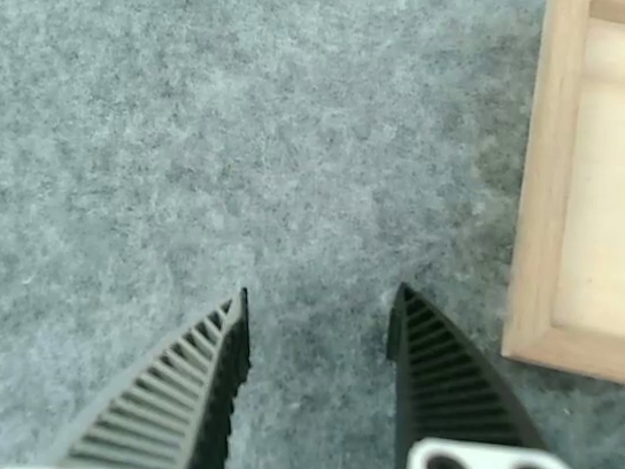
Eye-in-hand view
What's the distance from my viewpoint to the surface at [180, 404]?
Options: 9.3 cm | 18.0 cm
9.3 cm
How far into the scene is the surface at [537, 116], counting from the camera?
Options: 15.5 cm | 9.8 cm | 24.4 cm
15.5 cm
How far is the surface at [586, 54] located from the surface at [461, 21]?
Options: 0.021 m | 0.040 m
0.040 m
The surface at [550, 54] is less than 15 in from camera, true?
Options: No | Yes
Yes
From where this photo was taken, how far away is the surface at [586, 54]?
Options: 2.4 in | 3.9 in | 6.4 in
6.4 in
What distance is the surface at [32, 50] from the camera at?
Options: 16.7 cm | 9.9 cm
16.7 cm
